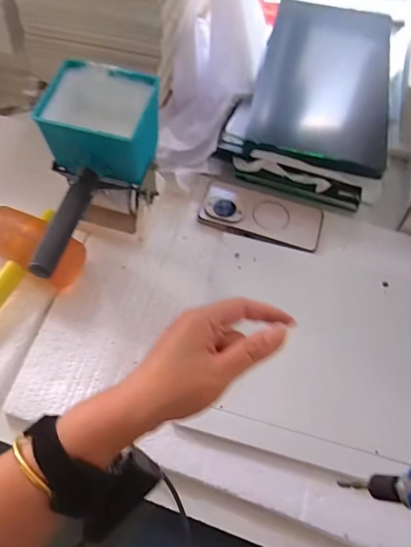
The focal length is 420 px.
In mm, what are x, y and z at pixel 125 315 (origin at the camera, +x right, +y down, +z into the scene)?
(-99, 53, 505)

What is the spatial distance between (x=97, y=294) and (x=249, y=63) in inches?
16.13

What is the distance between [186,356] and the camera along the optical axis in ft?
0.92

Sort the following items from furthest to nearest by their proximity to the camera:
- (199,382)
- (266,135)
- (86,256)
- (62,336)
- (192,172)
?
(266,135), (192,172), (86,256), (62,336), (199,382)

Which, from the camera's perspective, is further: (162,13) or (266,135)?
(266,135)

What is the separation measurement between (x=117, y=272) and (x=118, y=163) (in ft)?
0.50

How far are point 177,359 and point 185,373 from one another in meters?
0.01

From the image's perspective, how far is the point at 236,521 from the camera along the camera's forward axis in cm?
42.6

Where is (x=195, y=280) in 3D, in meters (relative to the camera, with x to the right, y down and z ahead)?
(-0.014, 0.009, 0.541)

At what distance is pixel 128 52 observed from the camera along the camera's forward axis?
0.58 metres

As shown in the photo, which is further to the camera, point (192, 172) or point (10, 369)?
point (192, 172)

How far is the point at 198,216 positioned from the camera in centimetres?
58.6

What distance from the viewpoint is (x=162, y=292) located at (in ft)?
1.73

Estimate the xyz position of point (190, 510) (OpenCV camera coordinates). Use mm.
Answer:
(-16, 247, 424)

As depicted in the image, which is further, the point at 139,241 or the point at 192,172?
the point at 192,172

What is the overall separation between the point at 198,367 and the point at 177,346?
0.065 feet

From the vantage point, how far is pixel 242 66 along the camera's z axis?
0.63 meters

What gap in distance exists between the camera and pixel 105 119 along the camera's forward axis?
51.0 centimetres

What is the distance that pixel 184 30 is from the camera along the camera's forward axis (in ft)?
2.04

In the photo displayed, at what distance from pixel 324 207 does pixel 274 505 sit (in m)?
0.42

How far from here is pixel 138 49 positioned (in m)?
0.58

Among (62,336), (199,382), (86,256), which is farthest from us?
(86,256)

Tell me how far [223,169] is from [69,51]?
27.7 cm
